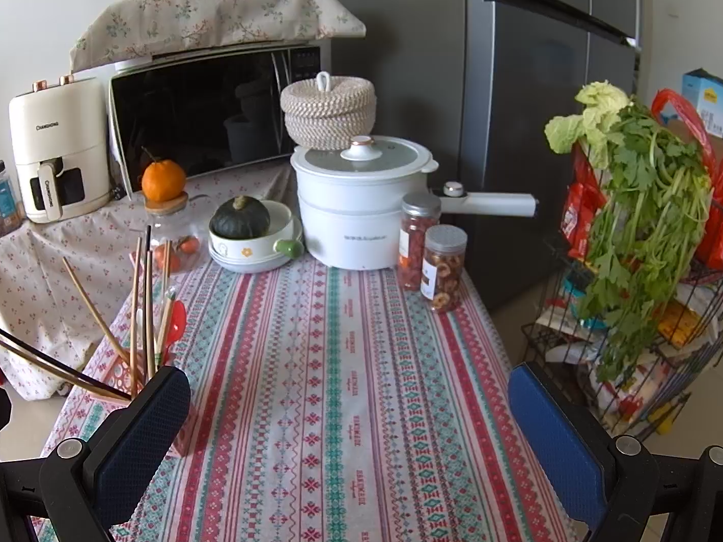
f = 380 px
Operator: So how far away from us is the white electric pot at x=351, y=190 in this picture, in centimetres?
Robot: Roughly 55.4 centimetres
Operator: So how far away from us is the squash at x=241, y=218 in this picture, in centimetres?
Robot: Roughly 61.9 centimetres
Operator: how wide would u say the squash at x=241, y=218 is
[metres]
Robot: Roughly 0.103 metres
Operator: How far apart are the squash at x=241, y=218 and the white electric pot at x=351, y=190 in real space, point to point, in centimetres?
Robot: Roughly 20.0 centimetres
